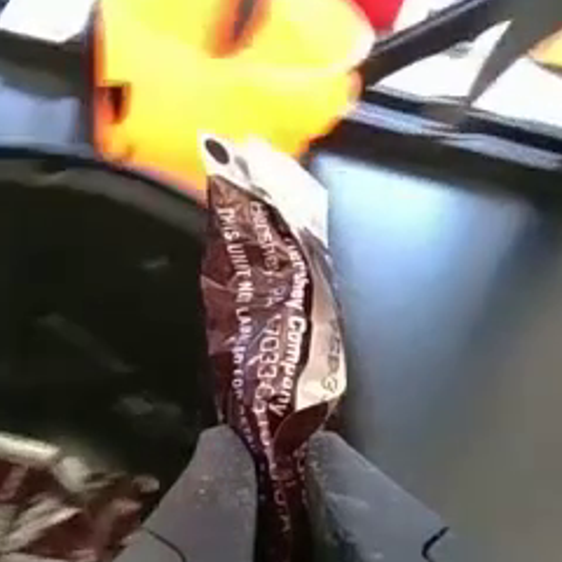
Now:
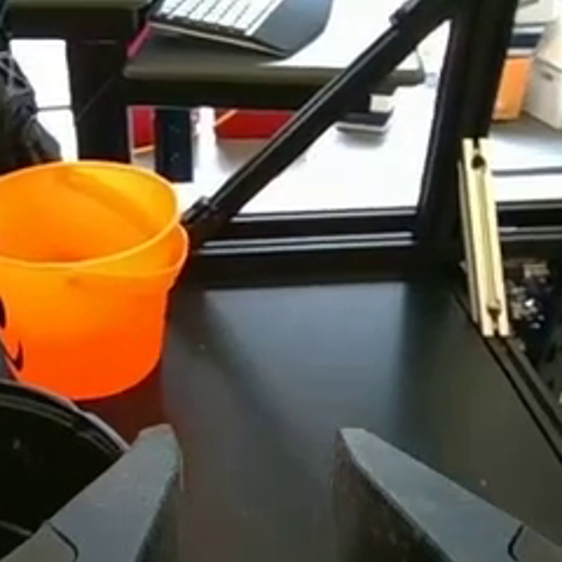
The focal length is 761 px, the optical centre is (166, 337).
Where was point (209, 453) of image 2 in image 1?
hidden
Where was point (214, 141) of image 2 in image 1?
hidden
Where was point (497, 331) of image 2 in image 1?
out of view
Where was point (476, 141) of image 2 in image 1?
out of view
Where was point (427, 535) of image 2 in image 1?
on the gripper
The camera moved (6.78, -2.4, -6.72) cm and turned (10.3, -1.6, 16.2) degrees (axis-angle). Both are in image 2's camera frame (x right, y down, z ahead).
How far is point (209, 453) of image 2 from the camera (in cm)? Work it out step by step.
In image 1: hidden, so can't triangulate
Estimated depth ≈ 47.0 cm
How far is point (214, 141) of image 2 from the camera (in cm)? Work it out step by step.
In image 1: hidden, so can't triangulate
Estimated depth ≈ 279.6 cm
